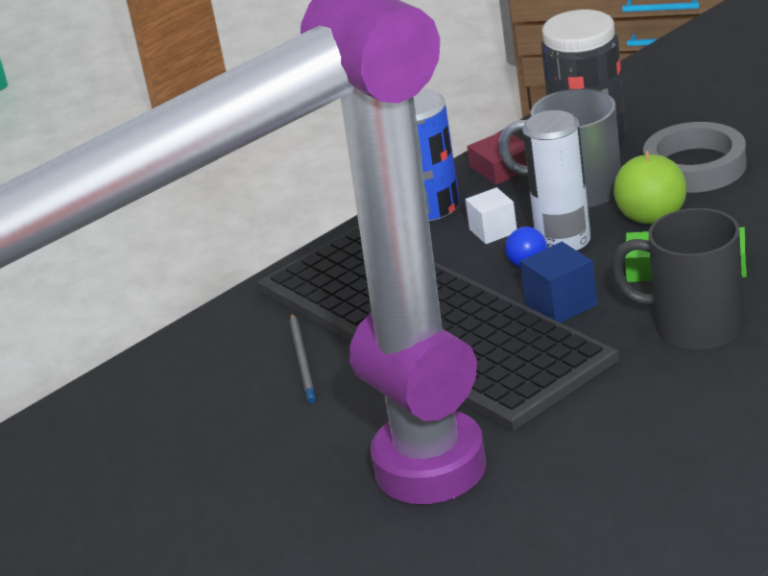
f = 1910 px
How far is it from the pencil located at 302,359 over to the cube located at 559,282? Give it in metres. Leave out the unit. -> 0.24
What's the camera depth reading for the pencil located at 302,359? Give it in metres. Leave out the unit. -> 1.74
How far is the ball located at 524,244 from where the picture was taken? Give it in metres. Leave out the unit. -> 1.80
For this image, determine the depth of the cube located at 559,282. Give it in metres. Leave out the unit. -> 1.72
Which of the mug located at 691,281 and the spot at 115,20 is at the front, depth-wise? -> mug located at 691,281
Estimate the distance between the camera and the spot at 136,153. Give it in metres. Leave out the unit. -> 1.35
